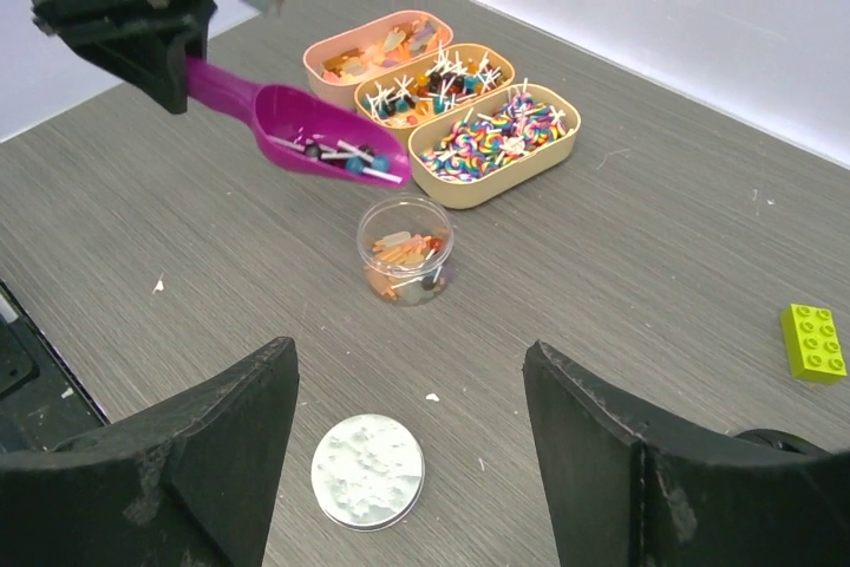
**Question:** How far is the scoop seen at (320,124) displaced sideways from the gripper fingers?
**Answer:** left by 7.0 cm

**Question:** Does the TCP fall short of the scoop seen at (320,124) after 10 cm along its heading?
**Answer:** yep

